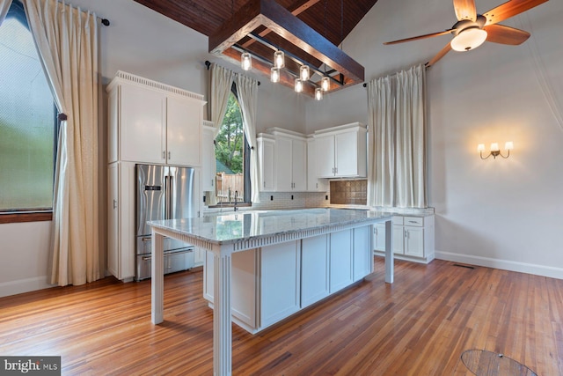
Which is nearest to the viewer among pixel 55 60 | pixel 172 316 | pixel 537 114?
pixel 172 316

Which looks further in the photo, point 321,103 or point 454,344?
point 321,103

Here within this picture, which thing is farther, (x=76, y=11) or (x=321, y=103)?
(x=321, y=103)

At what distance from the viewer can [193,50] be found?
4305mm

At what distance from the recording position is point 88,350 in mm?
1822

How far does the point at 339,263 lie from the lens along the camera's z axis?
281 centimetres

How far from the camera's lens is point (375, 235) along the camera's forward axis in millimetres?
4590

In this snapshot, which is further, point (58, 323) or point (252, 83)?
point (252, 83)

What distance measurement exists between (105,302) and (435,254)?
478cm

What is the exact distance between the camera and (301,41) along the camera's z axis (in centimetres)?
204

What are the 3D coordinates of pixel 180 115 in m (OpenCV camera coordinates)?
(-1.42, -1.02, 3.61)

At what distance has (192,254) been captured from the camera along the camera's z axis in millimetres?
3670

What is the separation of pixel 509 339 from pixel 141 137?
4.17 m

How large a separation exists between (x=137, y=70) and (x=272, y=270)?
139 inches

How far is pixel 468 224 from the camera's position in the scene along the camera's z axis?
13.5ft

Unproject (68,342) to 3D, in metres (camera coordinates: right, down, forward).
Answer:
(-1.60, 1.15, 1.92)

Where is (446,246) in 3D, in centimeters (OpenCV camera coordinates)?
(279, 100, 433)

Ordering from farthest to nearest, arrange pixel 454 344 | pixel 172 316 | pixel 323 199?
pixel 323 199 → pixel 172 316 → pixel 454 344

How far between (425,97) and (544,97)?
1.47 metres

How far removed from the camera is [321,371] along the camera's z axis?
1.62 m

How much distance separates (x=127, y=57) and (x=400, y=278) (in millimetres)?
4835

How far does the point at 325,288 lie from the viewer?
262 cm

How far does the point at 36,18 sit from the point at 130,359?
144 inches
